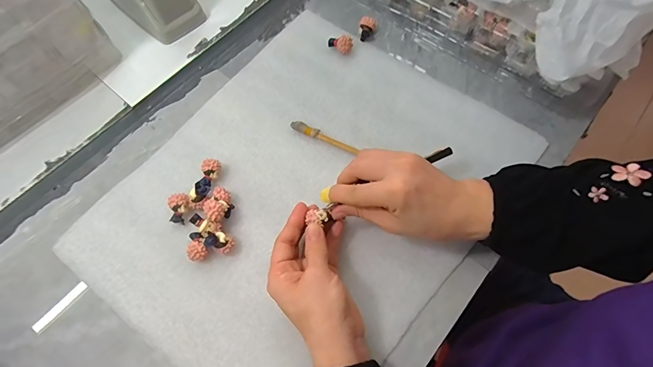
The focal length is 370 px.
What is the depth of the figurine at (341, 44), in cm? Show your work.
Edge pixels: (327, 44), (353, 44)
Physical size ≈ 3.1 cm
Size in the image = 353 - 327 = 26 px
Distance from the camera = focal length * physical size / size in the image = 370 * 3.1 / 26 = 44.1 cm
